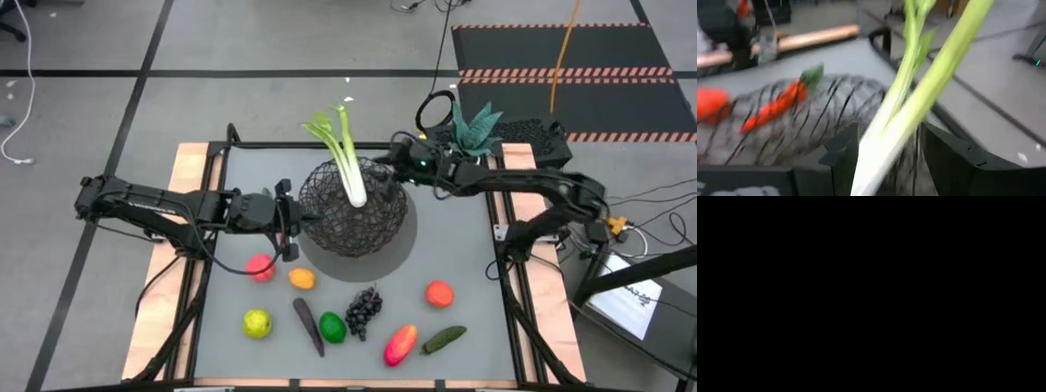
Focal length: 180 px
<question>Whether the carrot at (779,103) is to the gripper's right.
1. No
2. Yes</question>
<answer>1</answer>
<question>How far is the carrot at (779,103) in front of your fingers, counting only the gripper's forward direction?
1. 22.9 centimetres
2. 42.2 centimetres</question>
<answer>1</answer>
